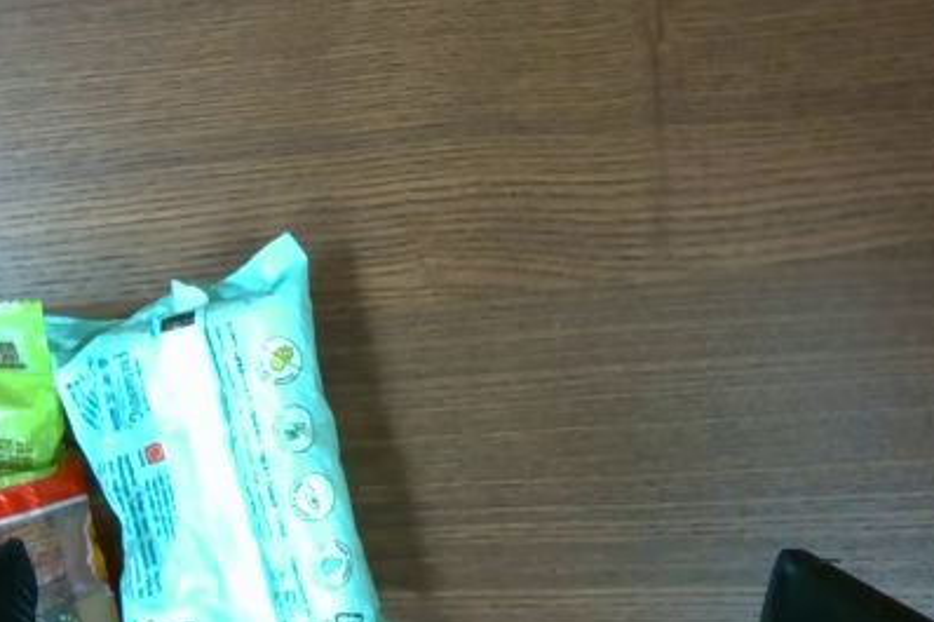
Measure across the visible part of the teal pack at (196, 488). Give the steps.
Real span: about 6.5 cm
Edge pixels: (113, 510), (338, 453)
Span in pixels = sqrt((338 - 113)^2 + (510 - 453)^2) = 232 px
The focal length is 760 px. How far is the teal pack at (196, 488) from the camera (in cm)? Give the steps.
Depth = focal length * real span / span in pixels = 760 * 6.5 / 232 = 21.3 cm
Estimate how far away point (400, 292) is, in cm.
23.5
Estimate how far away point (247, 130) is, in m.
0.237
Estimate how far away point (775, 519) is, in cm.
23.1
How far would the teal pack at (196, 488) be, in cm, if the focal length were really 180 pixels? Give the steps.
Depth = focal length * real span / span in pixels = 180 * 6.5 / 232 = 5.0 cm
